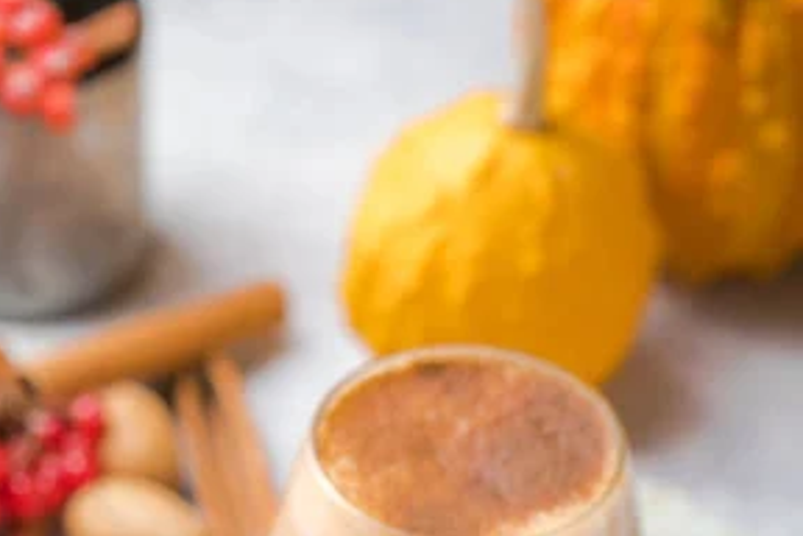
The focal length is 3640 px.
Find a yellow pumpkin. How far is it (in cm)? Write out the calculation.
Pixel: (503, 235)
Edges: (355, 219), (656, 252)
Apparent size = √((656 − 355)² + (252 − 219)²) = 303 px
Actual size ≈ 8.2 cm
Distance = focal length × actual size / apparent size = 3640 × 8.2 / 303 = 98.5 cm
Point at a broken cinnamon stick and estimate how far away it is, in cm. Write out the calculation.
Pixel: (157, 341)
Edges: (32, 381), (283, 300)
Apparent size = √((283 − 32)² + (381 − 300)²) = 264 px
Actual size ≈ 7.3 cm
Distance = focal length × actual size / apparent size = 3640 × 7.3 / 264 = 100.7 cm
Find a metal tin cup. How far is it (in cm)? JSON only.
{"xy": [4, 182], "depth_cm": 100.7}
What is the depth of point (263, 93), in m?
1.149
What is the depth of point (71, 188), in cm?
101.5
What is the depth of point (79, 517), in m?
0.953
